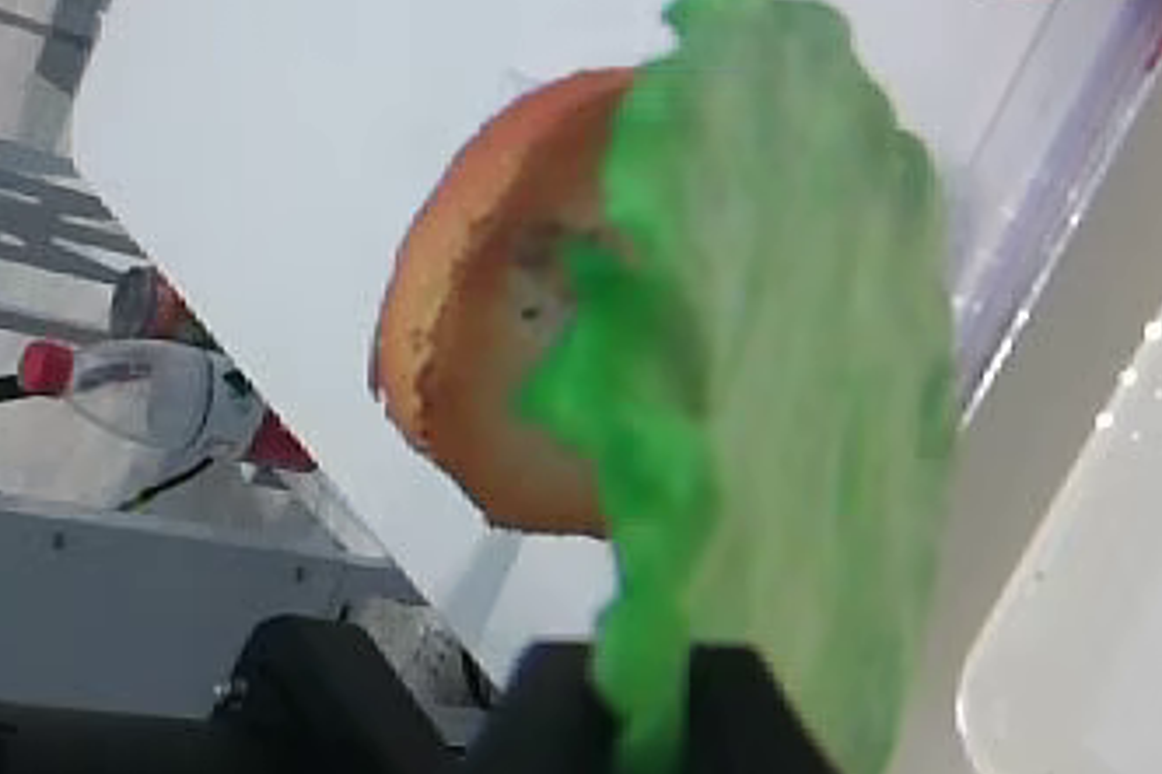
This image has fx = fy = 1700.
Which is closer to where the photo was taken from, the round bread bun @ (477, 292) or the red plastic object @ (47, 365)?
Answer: the round bread bun
